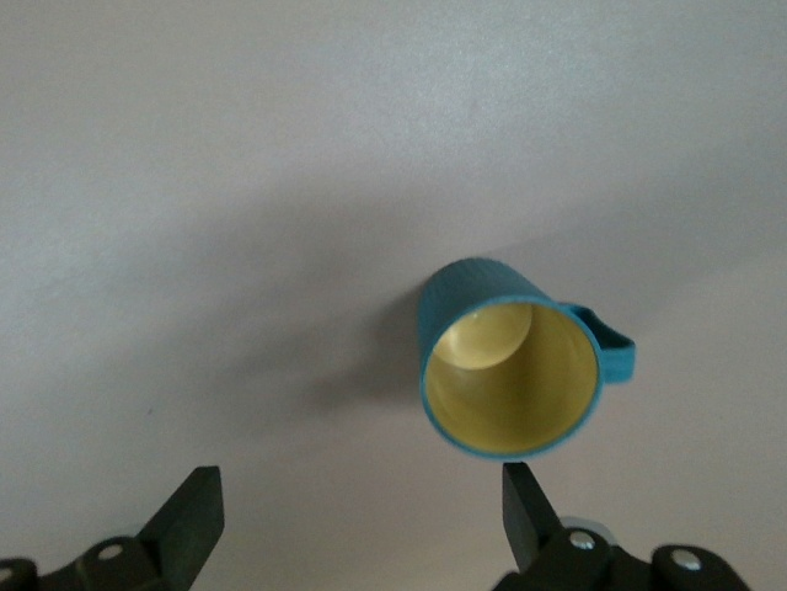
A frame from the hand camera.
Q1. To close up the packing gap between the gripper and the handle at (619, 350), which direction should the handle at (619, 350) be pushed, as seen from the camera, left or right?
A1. left

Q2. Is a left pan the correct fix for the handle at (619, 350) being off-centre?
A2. no

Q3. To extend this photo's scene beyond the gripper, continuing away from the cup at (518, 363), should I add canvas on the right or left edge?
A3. left

